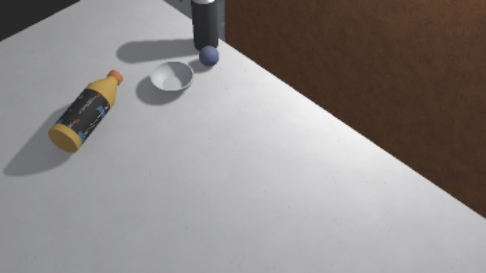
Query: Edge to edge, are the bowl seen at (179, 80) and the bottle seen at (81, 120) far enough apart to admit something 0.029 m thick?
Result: yes
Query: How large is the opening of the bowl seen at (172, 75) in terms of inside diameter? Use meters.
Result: 0.083 m
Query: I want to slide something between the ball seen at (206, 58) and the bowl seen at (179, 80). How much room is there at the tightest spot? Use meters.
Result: 0.032 m
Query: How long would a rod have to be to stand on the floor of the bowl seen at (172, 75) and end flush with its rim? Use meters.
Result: 0.025 m
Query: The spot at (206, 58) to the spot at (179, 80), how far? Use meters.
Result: 0.073 m
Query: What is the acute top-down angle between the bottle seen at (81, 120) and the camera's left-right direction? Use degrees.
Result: 67°
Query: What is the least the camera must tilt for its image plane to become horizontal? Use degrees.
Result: 40°
